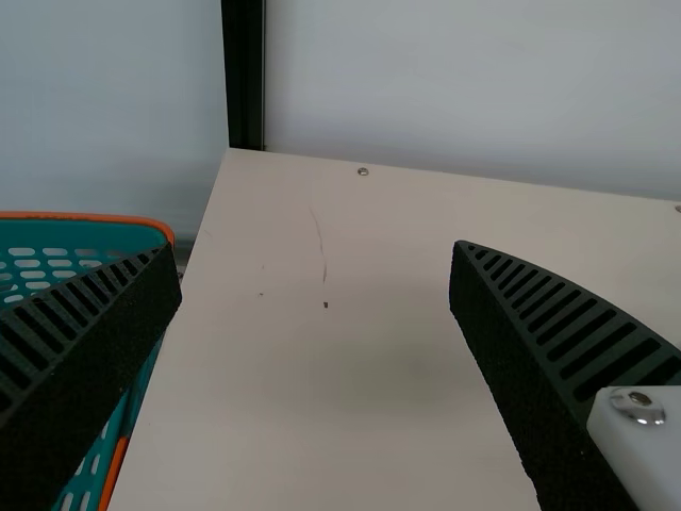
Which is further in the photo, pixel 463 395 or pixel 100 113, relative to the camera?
pixel 100 113

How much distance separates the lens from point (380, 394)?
324 millimetres

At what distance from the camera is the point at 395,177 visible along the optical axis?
1.709 ft

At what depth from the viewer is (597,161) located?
1.919 ft

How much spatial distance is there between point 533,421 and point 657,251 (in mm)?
540

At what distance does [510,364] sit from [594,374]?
1.9cm

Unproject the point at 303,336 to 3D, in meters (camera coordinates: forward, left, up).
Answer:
(0.348, 0.031, -0.074)

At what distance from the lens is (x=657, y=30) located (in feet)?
1.515

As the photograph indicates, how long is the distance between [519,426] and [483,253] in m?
0.043

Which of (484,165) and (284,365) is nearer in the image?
(284,365)

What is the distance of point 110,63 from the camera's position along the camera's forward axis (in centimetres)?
48.1

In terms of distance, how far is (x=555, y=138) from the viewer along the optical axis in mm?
558

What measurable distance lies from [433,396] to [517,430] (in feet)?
0.857

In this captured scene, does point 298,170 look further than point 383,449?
Yes

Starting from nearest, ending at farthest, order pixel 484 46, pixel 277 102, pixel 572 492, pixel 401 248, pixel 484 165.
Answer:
pixel 572 492 < pixel 401 248 < pixel 484 46 < pixel 277 102 < pixel 484 165

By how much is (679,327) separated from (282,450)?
0.404 meters

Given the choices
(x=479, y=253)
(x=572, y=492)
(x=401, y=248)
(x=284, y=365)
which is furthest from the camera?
(x=401, y=248)

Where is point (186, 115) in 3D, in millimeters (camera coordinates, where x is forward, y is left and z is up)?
(528, 197, 170)

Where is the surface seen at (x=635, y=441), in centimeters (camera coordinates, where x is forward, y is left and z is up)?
(5.4, -3.9, -2.5)

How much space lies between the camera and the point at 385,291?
0.394 meters

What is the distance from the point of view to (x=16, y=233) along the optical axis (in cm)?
45.7

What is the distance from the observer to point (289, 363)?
33.0 centimetres

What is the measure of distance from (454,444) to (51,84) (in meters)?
0.587
